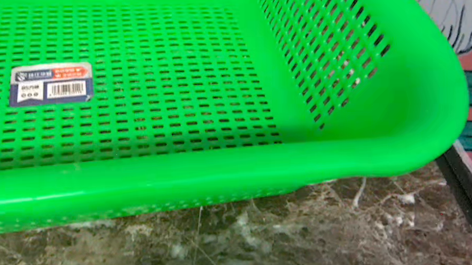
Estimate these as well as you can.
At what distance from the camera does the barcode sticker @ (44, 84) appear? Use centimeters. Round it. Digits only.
24
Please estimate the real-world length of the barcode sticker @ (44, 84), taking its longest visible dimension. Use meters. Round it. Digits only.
0.05
